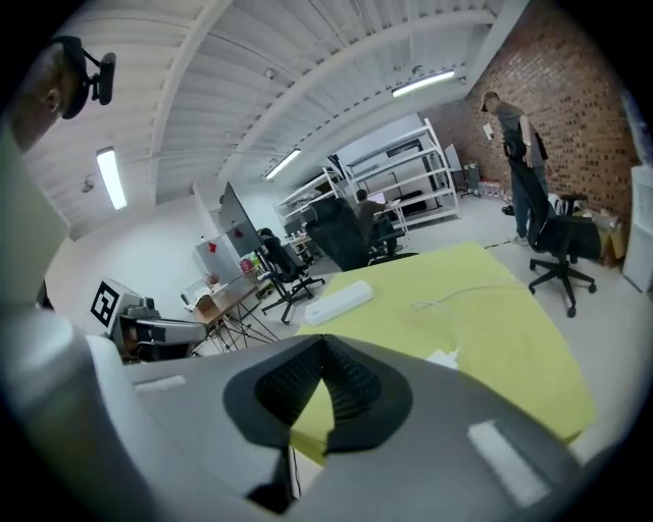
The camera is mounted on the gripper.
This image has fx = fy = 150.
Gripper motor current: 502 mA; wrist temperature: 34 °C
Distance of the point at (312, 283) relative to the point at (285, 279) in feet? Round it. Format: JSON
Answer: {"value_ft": 2}
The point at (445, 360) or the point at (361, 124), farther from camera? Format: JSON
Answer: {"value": "point at (361, 124)"}
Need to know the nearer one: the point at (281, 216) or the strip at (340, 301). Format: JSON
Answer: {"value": "strip at (340, 301)"}
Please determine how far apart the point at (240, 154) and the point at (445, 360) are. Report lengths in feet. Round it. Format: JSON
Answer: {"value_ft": 12}
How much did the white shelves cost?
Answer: I can't tell the shelves' price from a photo.
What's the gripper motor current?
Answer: 502 mA
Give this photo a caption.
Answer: Gripper's view of a workshop with a brick wall
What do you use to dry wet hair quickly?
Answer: A hair dryer
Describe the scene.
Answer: A fisheye view shows a workshop or office with a yellow-green table in front and black gripper fingers at the bottom. Behind it are black office chairs, white metal shelves, and a person standing near a brick wall. Long lights hang from a white ceiling with curved-looking beams.
